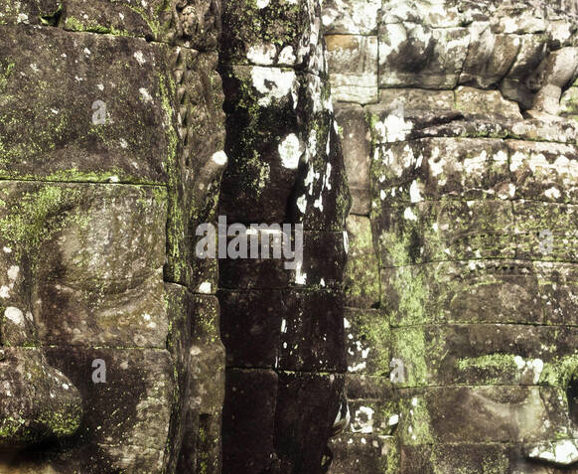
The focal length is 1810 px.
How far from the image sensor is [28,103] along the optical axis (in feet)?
14.3

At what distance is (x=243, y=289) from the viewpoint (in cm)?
556

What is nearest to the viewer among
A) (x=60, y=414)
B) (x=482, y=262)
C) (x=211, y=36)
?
(x=60, y=414)

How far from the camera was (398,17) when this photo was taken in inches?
443

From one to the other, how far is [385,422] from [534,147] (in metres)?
1.90

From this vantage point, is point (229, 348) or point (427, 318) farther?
point (427, 318)

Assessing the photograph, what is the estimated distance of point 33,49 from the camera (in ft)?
14.5

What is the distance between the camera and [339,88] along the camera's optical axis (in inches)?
444

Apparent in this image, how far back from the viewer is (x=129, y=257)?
4.47 m

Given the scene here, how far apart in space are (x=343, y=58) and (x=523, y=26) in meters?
1.18

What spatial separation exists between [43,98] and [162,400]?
0.80 metres

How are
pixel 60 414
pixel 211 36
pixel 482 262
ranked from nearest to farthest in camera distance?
1. pixel 60 414
2. pixel 211 36
3. pixel 482 262

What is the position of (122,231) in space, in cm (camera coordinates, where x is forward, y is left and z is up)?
(446, 41, 1)

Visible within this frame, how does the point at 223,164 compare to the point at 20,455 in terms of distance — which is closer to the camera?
the point at 20,455

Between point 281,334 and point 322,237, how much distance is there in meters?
0.39

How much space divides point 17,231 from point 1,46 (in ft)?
1.49

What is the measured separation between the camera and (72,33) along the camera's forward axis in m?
4.48

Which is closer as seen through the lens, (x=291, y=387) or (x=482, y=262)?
(x=291, y=387)

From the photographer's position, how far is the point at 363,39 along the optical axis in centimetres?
1117

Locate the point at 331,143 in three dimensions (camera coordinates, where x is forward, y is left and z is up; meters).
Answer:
(5.92, -0.14, 0.30)

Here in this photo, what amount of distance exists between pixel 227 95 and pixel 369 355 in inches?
220

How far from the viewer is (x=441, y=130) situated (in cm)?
1101

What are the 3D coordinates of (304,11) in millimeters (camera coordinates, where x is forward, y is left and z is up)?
(5862, -49, 725)
